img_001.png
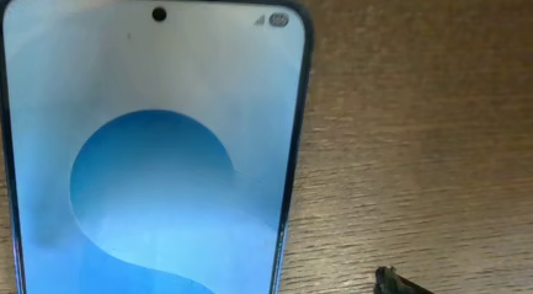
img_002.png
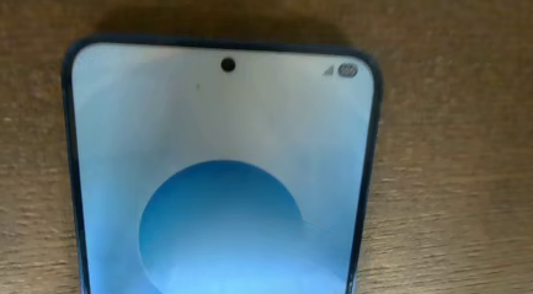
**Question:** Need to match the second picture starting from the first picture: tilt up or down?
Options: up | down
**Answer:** up

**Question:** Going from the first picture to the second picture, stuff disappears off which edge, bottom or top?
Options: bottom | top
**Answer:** bottom

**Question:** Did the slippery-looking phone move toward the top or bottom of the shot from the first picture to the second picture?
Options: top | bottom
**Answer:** bottom

